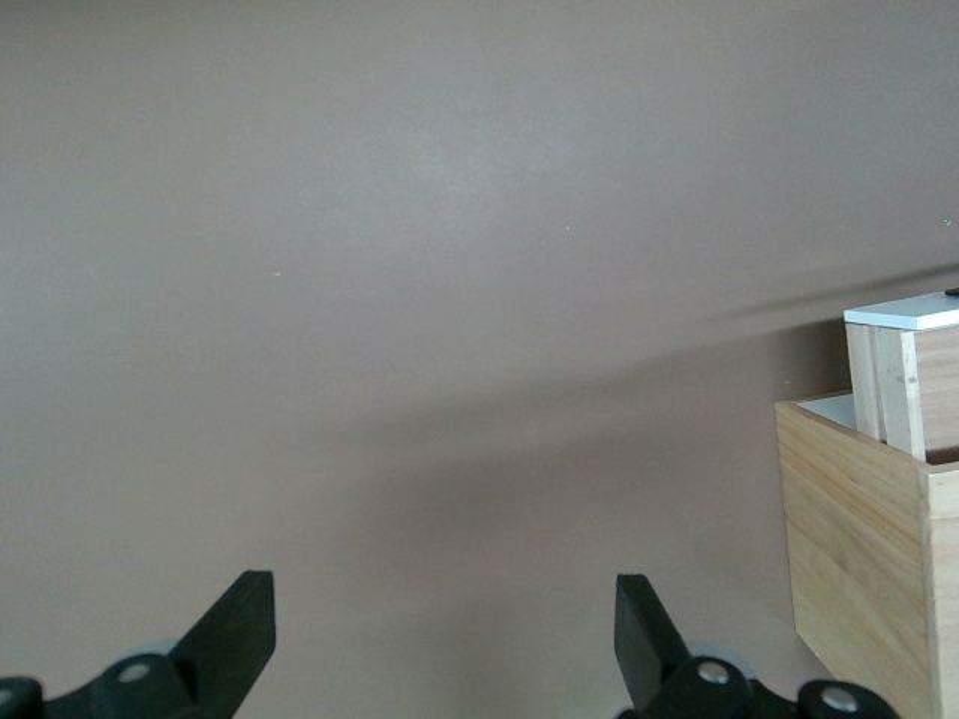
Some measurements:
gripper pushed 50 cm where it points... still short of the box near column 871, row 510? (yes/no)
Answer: no
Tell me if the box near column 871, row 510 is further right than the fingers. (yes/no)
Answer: yes
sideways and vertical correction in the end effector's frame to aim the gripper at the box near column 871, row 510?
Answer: right 32.0 cm; down 7.9 cm
